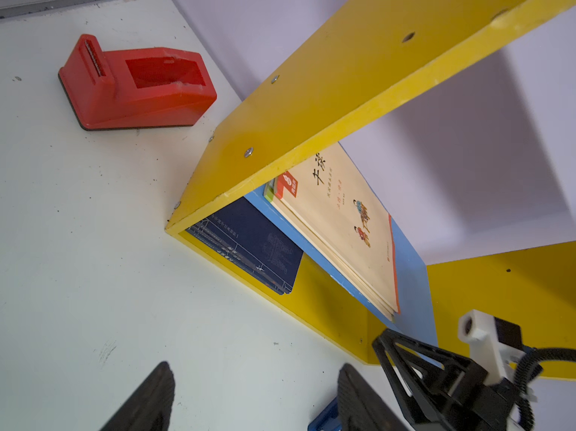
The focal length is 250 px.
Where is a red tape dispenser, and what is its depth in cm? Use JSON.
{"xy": [137, 92], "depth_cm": 26.5}
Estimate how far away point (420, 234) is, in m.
0.59
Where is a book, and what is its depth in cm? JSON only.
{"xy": [237, 231], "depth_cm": 34.3}
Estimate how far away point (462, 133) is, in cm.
43.2
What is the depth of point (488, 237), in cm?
53.9
